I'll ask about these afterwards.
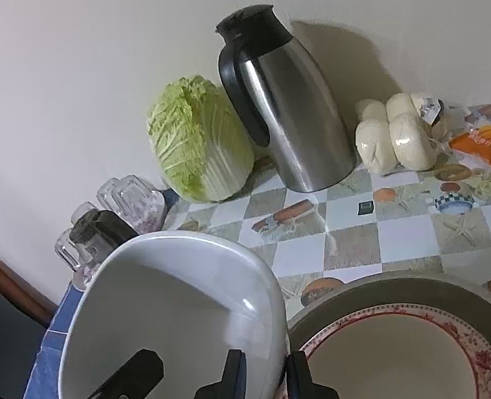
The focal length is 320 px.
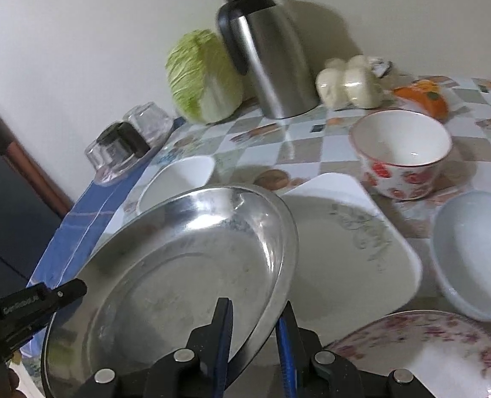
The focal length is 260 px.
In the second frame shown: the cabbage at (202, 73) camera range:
47 cm
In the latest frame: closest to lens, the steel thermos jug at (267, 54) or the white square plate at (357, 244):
the white square plate
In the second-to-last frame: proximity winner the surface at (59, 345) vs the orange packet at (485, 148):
the orange packet at (485, 148)
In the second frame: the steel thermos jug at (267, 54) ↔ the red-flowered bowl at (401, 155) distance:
28 cm
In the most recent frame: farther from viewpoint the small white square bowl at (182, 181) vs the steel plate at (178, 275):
the small white square bowl
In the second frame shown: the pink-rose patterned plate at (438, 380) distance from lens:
12 cm
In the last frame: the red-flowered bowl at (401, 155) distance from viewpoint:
29 cm
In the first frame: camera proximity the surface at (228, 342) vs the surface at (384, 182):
the surface at (228, 342)
